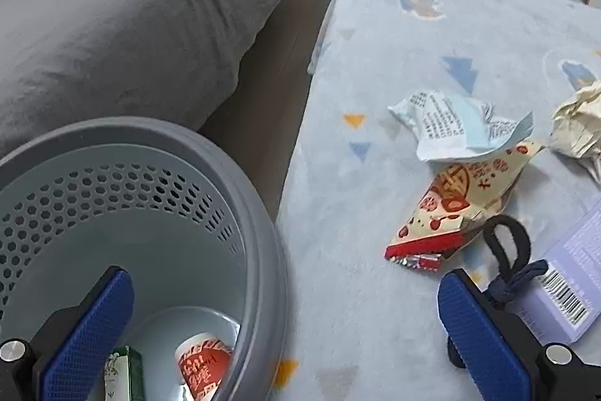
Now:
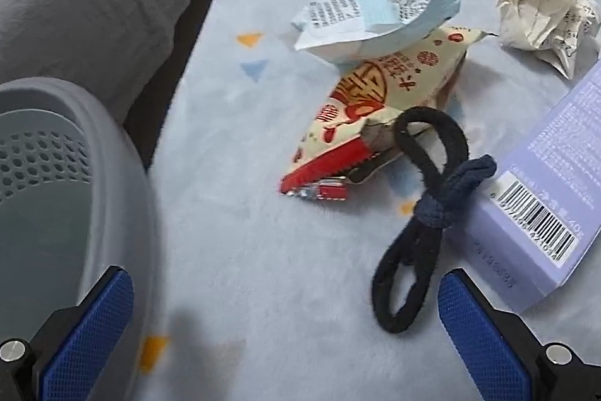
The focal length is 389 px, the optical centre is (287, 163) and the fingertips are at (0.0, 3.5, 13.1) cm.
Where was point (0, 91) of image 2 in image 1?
[117, 124]
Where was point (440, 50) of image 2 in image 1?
[510, 159]
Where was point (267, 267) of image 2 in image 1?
[374, 314]
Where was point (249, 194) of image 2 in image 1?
[361, 257]
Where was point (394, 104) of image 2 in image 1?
[474, 200]
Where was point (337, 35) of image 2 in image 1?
[445, 149]
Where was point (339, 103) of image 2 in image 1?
[437, 196]
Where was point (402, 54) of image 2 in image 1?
[484, 161]
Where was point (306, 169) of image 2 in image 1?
[410, 245]
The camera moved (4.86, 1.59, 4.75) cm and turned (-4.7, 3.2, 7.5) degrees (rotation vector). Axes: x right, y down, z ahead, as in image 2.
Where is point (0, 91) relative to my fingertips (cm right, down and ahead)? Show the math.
Match in image 1: (117, 124)
Lens distortion: too large to triangulate
Depth ~ 20.0 cm
Right of the camera ~ -18.8 cm
Down from the camera ~ -4.7 cm
Offset = (right, down, depth) - fingertips = (-18.8, -4.7, 20.0) - (0.0, 3.5, 13.1) = (-18.8, -8.2, 6.9) cm
Would the fingertips close on that exact spot? no
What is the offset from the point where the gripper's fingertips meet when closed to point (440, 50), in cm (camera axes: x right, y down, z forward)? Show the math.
Match in image 1: (510, 159)
Lens distortion: too large to triangulate
Depth ~ 16.5 cm
Right of the camera ~ 7.1 cm
Down from the camera ~ -5.2 cm
Offset = (right, down, depth) - fingertips = (7.1, -5.2, 16.5) - (0.0, 3.5, 13.1) = (7.1, -8.7, 3.4) cm
Would the fingertips close on that exact spot? no
